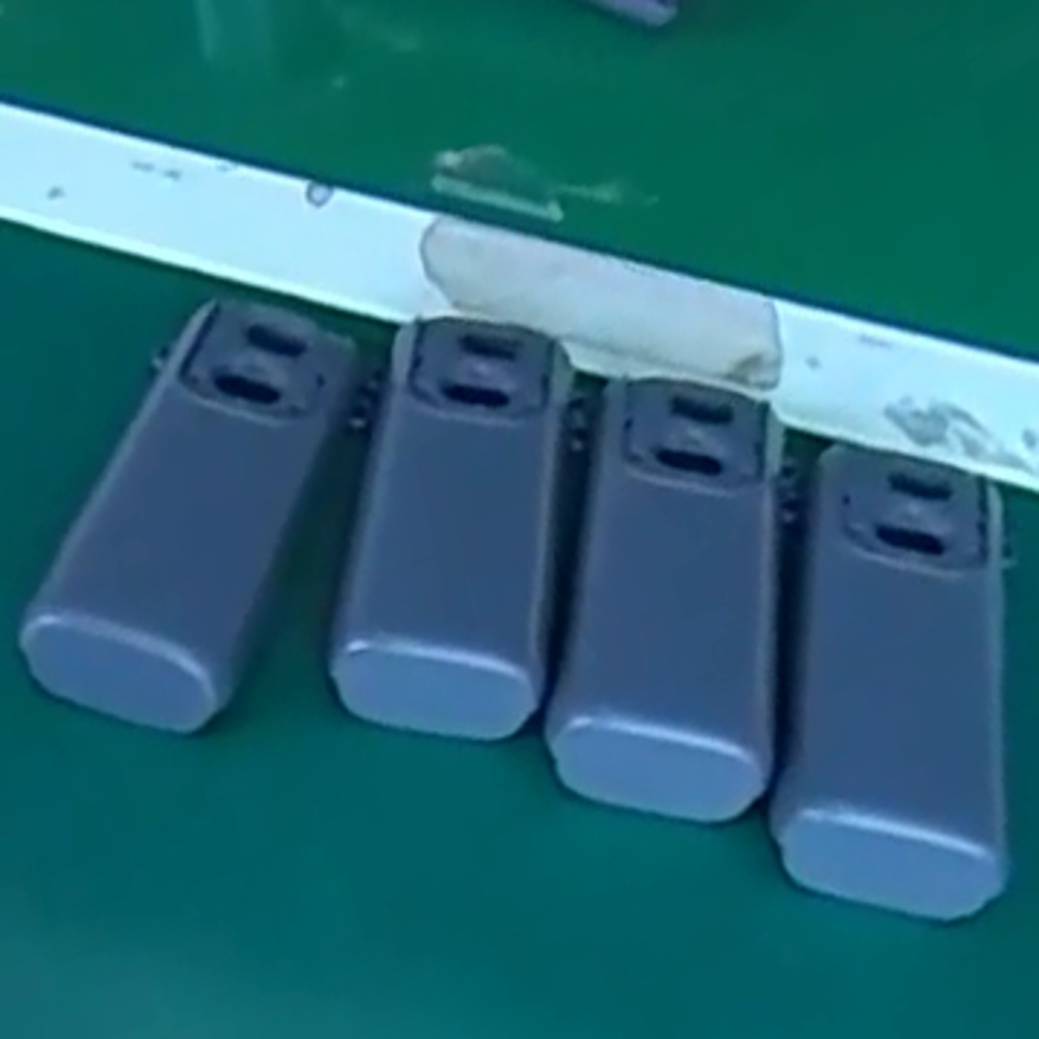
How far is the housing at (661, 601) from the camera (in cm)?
37.3
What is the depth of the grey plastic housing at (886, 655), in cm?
36.2
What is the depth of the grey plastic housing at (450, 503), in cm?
38.2
